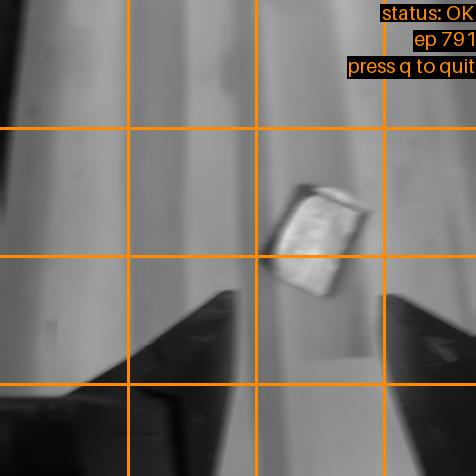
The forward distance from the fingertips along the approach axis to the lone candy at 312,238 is 4.0 inches.
